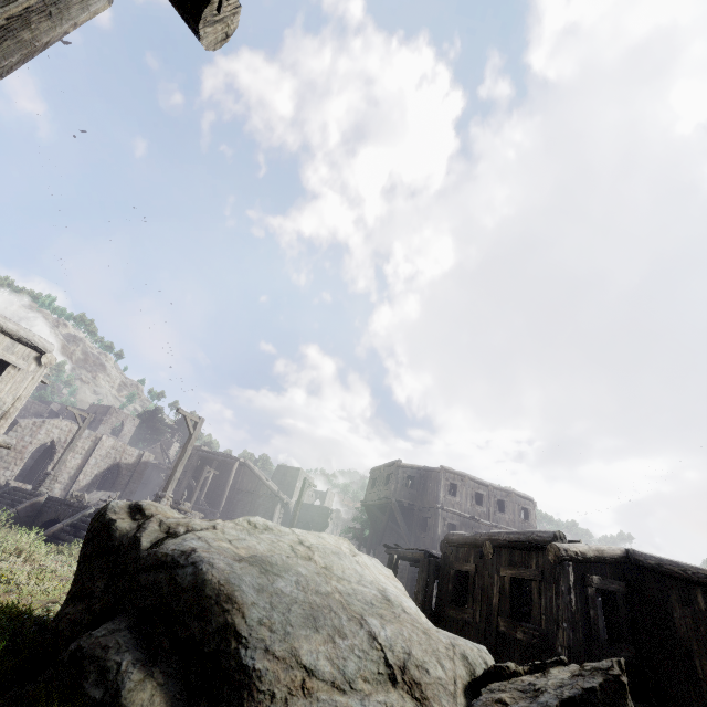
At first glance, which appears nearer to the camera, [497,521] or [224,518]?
[497,521]

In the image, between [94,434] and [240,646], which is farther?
[94,434]

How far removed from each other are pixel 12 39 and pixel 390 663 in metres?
6.99

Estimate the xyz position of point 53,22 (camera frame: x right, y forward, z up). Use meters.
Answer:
(-2.07, 2.44, 2.28)

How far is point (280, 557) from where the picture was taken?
5.18 meters

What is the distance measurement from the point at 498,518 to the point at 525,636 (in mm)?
20317

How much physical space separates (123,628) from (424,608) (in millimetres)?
10002

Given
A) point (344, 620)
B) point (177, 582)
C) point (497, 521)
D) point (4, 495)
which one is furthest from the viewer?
point (497, 521)

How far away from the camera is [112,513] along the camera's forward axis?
509cm

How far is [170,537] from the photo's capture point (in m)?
4.76

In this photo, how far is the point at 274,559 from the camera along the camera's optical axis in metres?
5.05

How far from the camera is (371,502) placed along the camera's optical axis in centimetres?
2831

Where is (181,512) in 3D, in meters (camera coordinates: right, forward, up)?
(-9.75, 20.06, -9.00)

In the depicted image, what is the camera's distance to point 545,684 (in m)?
4.29

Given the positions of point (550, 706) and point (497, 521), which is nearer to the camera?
point (550, 706)

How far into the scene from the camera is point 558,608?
7.71 meters

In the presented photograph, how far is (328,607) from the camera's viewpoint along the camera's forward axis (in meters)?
4.83

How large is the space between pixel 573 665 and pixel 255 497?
3800 centimetres

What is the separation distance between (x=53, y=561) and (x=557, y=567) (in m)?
14.0

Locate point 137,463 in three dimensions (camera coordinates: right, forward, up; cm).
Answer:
(-2394, 3919, -1218)

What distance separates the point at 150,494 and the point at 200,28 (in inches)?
2339

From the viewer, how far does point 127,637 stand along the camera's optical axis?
3.65 meters

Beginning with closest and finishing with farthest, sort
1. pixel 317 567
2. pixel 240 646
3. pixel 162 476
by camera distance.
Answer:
pixel 240 646, pixel 317 567, pixel 162 476
